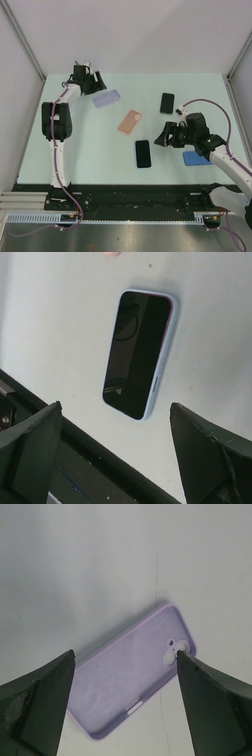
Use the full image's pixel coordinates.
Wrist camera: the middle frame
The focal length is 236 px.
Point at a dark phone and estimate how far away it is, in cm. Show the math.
Location: (138, 351)
Edges: (126, 414), (152, 291)
Span in the image = sqrt((152 - 126)^2 + (414 - 291)^2) = 126 px
True span ≈ 14.7 cm
Distance = focal length * true span / span in the image = 236 * 14.7 / 126 = 27.5 cm
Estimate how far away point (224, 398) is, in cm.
23.2
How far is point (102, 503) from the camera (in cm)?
35.6
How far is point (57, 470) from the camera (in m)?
0.41
